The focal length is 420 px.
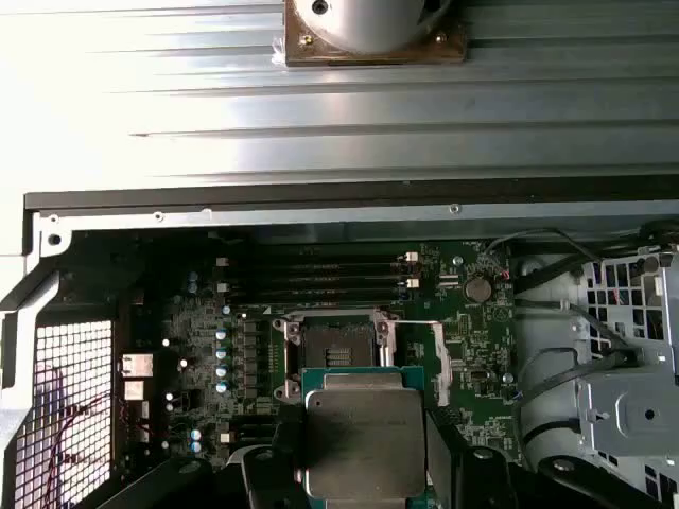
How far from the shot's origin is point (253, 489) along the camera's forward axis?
3.58 inches

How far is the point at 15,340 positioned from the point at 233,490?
172 mm

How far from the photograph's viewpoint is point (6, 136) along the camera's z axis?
373 millimetres

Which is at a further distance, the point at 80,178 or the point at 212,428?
the point at 80,178

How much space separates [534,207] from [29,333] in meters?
0.25

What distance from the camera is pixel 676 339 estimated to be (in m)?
0.26

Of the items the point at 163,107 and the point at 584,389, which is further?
the point at 163,107

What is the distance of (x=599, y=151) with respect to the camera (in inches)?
14.19

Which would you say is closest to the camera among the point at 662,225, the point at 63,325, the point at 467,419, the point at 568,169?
the point at 63,325

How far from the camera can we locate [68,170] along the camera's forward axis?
37.0 centimetres

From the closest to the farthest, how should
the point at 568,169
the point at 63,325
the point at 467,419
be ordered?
the point at 63,325
the point at 467,419
the point at 568,169

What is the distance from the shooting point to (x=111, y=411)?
301 millimetres

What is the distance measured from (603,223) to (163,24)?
0.41m

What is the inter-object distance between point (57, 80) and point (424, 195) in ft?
1.22

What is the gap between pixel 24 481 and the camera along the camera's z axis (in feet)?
0.72

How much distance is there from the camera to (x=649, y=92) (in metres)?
0.36

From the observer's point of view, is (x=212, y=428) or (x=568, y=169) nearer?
(x=212, y=428)

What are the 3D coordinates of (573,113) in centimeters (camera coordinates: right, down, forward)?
(20.6, -12.9, 36.6)

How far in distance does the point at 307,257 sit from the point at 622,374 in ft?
0.76

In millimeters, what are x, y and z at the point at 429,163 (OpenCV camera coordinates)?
(78, -84, 365)

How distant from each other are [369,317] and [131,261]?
0.18 meters

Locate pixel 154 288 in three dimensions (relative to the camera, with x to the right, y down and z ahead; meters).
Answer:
(-0.152, 0.024, 0.343)

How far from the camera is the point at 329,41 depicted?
14.44 inches
